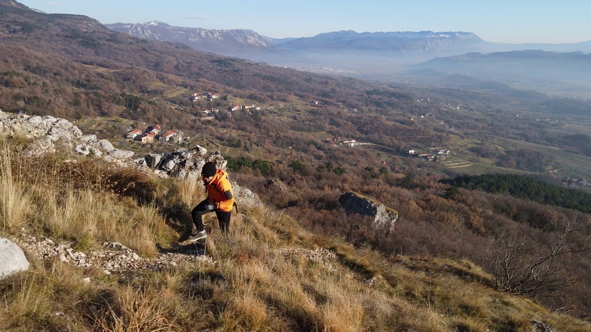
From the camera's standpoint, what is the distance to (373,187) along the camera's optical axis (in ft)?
81.3

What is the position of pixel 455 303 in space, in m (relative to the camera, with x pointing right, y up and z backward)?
(2.42, -2.09, -4.28)

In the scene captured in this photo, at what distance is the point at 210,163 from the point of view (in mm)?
4426

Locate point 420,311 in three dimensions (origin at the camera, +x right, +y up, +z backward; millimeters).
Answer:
(1613, -1874, -3635)

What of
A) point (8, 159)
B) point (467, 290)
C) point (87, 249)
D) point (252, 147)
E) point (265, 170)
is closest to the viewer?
point (87, 249)

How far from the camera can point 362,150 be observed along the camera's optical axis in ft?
224

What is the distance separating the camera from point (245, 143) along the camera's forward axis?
57406 mm

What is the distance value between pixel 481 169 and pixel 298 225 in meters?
66.9

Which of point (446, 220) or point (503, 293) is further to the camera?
point (446, 220)

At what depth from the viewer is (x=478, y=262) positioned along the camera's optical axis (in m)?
9.77

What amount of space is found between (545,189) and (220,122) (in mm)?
66924

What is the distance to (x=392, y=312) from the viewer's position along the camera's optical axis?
3352 mm

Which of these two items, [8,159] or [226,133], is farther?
[226,133]

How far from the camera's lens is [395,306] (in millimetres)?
3689

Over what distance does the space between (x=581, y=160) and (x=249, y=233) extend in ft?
323

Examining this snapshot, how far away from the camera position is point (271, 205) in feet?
38.0

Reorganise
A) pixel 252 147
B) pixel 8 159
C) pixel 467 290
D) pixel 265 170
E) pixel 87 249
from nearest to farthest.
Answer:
1. pixel 87 249
2. pixel 8 159
3. pixel 467 290
4. pixel 265 170
5. pixel 252 147

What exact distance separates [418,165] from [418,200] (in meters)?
43.2

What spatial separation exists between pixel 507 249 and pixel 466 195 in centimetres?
1988

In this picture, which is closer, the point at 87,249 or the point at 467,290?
the point at 87,249

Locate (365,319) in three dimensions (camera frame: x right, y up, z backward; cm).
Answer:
(73, -160, -294)

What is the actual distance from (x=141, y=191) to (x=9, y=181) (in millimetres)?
1878

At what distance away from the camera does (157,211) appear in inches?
189
